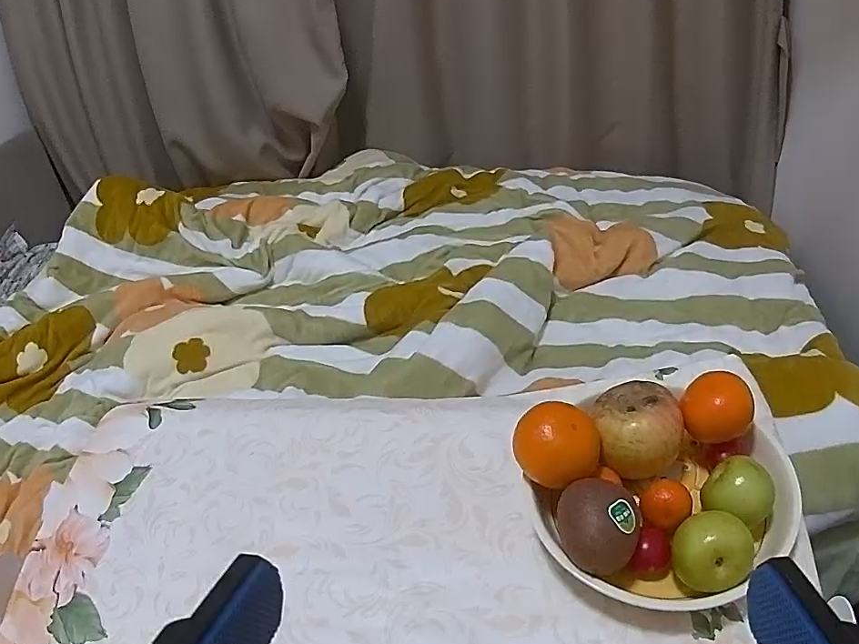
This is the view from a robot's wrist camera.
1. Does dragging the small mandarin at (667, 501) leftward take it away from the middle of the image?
no
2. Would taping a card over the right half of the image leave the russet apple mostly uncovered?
no
